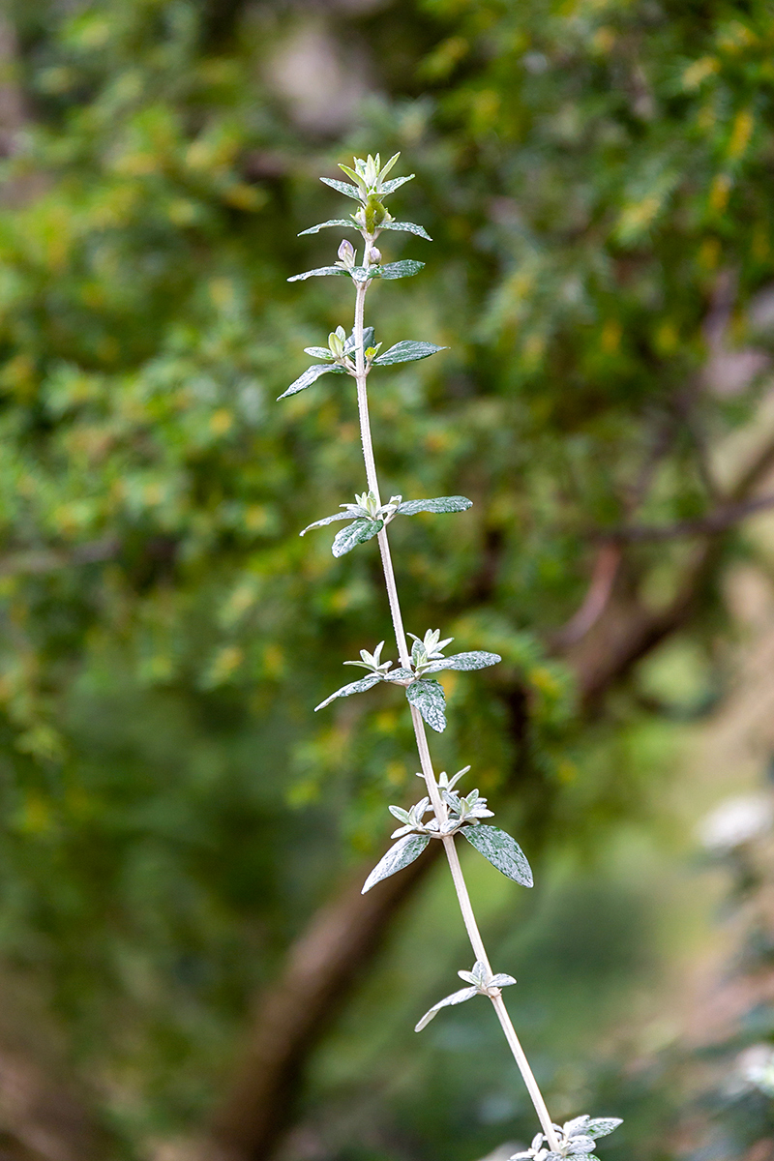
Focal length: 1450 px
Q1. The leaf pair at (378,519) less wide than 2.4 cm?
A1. no

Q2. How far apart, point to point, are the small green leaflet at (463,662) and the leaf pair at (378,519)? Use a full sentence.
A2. The actual distance between the small green leaflet at (463,662) and the leaf pair at (378,519) is close to 5.0 cm.

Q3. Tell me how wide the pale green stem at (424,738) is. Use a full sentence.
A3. The pale green stem at (424,738) has a width of 0.3 cm.

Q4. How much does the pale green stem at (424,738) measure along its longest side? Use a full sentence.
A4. The physical length of the pale green stem at (424,738) comes to roughly 27.2 cm.

